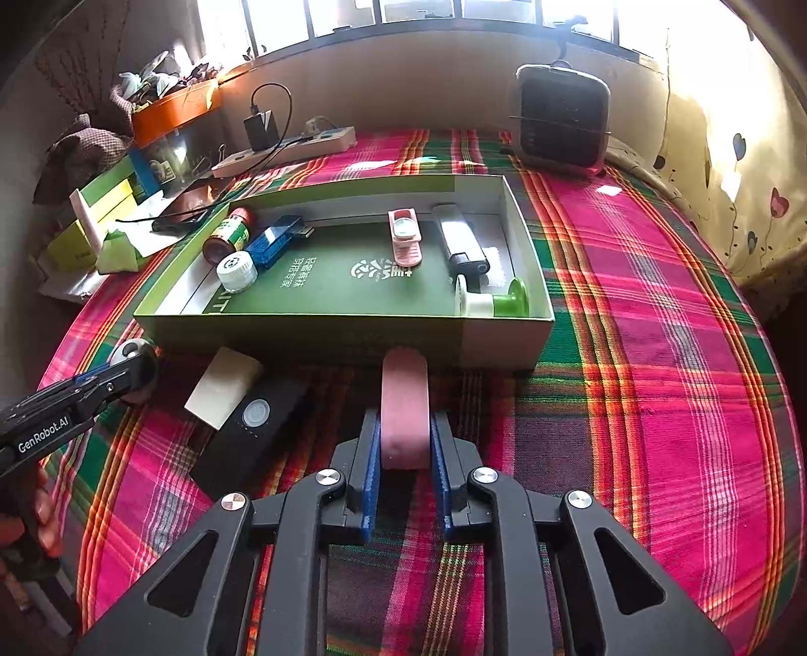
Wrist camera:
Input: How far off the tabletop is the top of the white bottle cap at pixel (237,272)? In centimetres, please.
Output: 2.1 centimeters
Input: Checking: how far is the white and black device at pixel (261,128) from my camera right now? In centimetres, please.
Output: 37.9 centimeters
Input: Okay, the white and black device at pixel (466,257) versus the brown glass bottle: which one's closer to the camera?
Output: the white and black device
